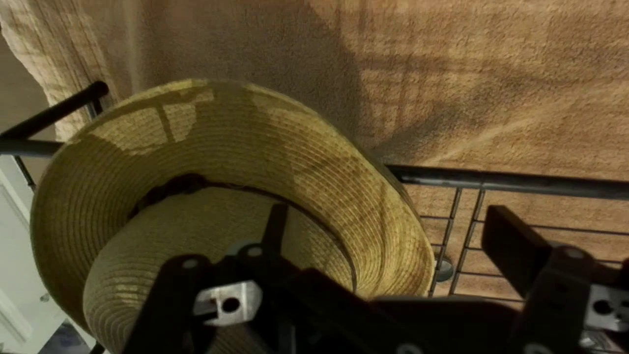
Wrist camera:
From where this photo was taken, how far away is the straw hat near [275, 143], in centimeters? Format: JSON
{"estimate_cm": 25.7}

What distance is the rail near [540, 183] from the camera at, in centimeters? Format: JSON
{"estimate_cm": 26.0}

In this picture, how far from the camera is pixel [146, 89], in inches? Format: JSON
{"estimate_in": 16.1}

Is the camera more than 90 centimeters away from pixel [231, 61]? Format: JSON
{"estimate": false}

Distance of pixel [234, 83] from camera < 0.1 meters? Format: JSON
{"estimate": false}

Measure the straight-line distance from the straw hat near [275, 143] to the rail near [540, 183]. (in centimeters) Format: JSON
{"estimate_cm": 19.3}

